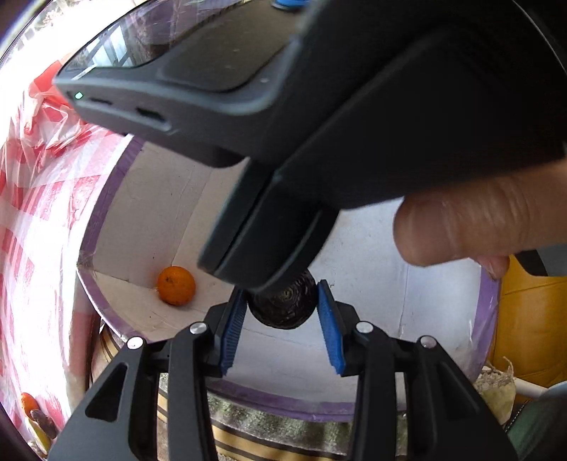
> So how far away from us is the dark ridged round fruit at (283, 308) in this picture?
approx. 10.9 centimeters
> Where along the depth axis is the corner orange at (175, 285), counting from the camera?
approx. 17.3 centimeters
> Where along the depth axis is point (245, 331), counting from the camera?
approx. 17.4 centimeters
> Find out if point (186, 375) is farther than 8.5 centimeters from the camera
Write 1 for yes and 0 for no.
0
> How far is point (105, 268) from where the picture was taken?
approx. 12.5 centimeters
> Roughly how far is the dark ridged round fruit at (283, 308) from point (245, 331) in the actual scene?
approx. 8.7 centimeters
